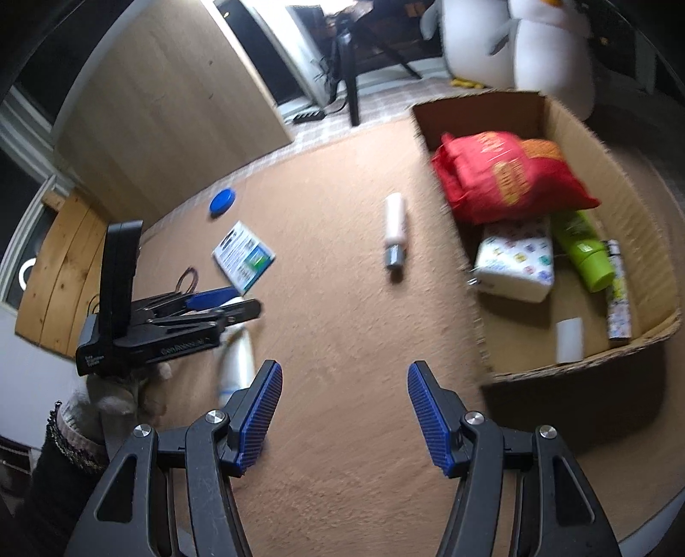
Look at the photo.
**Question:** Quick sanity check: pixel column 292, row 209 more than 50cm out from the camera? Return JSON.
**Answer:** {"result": false}

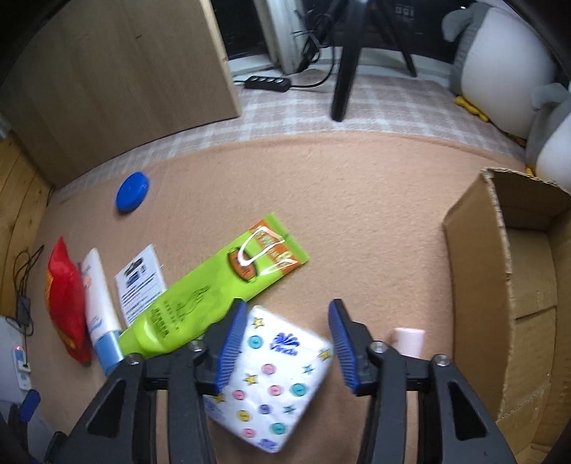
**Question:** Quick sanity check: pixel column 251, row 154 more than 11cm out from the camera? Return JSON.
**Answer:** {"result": true}

